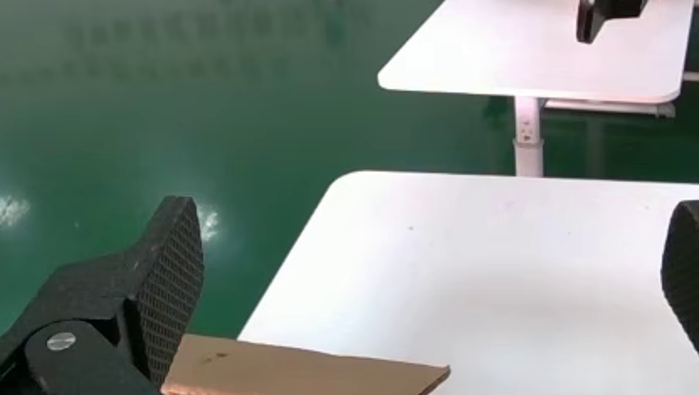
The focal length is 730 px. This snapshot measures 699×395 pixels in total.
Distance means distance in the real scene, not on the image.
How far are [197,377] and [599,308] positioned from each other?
52.8 cm

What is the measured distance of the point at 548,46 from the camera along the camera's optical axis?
1420mm

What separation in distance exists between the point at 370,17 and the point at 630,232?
8.933ft

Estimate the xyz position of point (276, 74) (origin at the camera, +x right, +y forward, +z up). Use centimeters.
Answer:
(-30.1, 307.8, 51.4)

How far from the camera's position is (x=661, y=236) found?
89.7cm

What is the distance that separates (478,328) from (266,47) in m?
2.678

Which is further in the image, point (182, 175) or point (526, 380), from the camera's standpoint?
point (182, 175)

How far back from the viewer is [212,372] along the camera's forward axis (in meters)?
0.466

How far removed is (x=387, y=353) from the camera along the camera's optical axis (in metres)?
0.828

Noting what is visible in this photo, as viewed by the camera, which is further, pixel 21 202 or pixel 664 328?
pixel 21 202

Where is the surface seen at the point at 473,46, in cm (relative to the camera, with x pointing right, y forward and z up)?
(25.4, 147.8, 30.9)

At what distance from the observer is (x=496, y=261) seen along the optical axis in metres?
0.921

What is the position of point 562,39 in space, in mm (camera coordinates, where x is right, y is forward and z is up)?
(428, 1441, 318)

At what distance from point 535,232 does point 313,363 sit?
21.09 inches

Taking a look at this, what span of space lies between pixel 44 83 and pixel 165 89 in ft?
2.023

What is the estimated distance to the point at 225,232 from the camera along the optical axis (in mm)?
2216

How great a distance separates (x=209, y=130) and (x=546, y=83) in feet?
5.629

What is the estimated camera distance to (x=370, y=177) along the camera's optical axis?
1120 mm

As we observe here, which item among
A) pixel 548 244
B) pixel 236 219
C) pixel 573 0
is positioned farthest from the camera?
pixel 236 219

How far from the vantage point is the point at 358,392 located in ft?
1.417

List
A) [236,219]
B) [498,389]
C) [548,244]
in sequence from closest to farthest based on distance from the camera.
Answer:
[498,389] → [548,244] → [236,219]

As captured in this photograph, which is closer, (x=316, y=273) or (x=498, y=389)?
(x=498, y=389)

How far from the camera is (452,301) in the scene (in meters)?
0.877
